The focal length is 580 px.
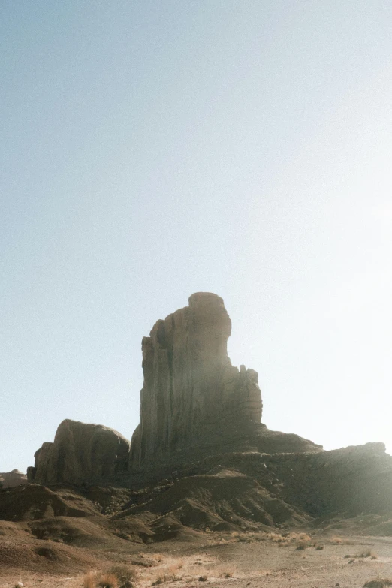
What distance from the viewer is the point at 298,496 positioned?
55.4m

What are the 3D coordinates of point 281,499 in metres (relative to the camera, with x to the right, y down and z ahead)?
(8.08, 19.27, 54.19)

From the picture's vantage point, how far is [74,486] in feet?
214

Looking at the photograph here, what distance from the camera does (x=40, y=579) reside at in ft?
87.1

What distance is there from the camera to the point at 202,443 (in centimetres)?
7181

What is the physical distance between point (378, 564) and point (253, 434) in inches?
1537

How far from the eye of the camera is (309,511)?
5281 cm

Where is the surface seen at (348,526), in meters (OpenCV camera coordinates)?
(12.09, 18.45, 45.84)

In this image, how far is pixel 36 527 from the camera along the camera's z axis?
4100cm

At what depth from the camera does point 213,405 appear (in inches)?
3014

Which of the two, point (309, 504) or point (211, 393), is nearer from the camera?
point (309, 504)

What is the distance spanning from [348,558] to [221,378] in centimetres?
4690

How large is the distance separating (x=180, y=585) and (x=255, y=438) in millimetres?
42483

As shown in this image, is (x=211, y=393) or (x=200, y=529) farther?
(x=211, y=393)

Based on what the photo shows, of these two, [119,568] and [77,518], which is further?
[77,518]

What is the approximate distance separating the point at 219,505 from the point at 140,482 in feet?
69.6

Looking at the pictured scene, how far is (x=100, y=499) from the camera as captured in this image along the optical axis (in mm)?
60594

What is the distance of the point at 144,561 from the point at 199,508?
55.6ft

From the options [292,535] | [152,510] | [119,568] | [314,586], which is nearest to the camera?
[314,586]

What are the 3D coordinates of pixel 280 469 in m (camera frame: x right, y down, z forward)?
(8.64, 17.97, 58.97)

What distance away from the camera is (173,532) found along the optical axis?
43156 millimetres

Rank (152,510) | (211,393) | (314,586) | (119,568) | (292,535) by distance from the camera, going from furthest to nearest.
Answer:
(211,393)
(152,510)
(292,535)
(119,568)
(314,586)

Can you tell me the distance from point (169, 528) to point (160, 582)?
1918 cm
